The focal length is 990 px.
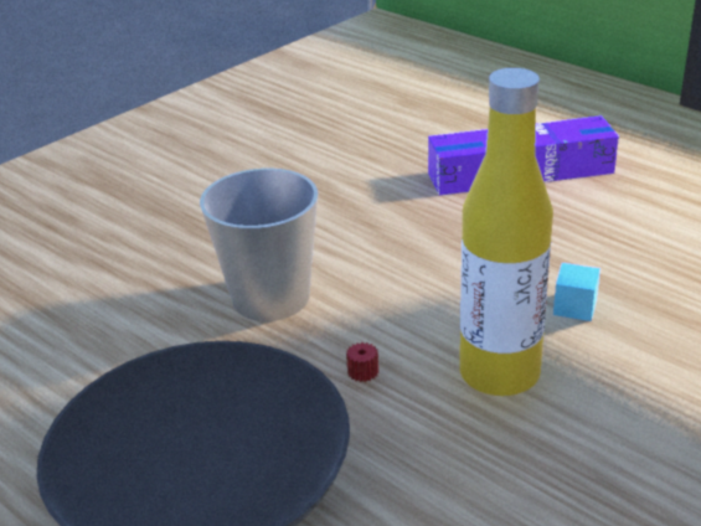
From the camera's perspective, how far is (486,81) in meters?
1.149

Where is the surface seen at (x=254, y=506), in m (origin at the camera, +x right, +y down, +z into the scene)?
(-0.060, 0.153, 0.622)

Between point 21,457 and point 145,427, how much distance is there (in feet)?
0.278

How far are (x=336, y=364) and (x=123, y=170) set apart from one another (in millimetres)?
384

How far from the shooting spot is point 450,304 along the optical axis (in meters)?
0.793

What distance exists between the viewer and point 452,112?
3.560ft

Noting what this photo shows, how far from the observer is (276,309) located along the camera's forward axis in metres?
0.780

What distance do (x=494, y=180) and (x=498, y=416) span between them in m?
0.172

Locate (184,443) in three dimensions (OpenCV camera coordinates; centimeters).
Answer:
(-11.2, 12.2, 67.2)

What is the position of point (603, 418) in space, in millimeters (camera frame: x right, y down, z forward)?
(176, 108, 675)

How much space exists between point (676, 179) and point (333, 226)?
0.338m

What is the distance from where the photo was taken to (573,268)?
0.773 meters

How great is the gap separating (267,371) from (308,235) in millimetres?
120

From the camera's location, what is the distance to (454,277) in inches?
32.46

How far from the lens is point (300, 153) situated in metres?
1.021

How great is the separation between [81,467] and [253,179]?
0.271m

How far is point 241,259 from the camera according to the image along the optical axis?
2.449ft

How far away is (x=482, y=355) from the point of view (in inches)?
26.98
